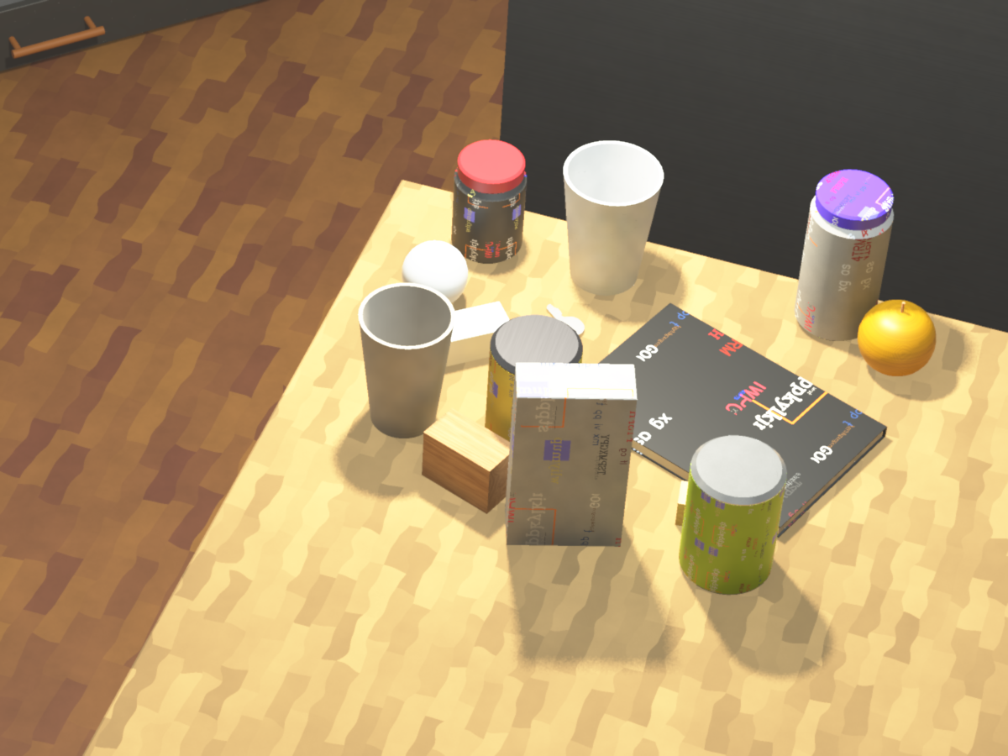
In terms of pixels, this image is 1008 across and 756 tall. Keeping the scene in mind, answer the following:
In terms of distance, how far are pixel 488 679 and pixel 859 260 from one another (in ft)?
1.63

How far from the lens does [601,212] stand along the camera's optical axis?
2.53 metres

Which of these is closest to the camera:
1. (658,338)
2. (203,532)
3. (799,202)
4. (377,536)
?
(377,536)

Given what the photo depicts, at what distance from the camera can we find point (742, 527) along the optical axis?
7.571 ft

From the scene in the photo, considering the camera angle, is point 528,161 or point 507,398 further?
point 528,161

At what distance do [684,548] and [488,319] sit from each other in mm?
295

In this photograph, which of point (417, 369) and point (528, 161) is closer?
point (417, 369)

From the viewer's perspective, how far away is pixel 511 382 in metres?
2.39

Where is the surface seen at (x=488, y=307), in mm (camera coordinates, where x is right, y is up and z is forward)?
(-13, 59, 2546)

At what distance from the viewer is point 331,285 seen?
3.59m

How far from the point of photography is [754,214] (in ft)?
10.05

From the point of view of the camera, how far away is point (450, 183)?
373.9cm

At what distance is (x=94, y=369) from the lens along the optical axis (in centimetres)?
347.2

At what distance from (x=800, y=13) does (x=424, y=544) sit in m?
0.77

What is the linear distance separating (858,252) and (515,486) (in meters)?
0.38

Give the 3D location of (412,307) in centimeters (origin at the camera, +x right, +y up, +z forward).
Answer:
(-7.5, 5.7, 245.2)

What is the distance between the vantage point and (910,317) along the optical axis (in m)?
2.52
